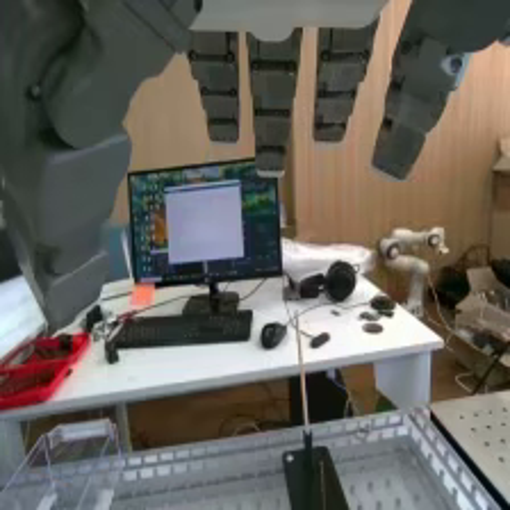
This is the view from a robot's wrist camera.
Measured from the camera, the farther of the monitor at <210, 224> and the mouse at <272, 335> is the monitor.
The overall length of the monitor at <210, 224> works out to 0.53 meters.
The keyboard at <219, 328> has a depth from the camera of 0.97 meters.
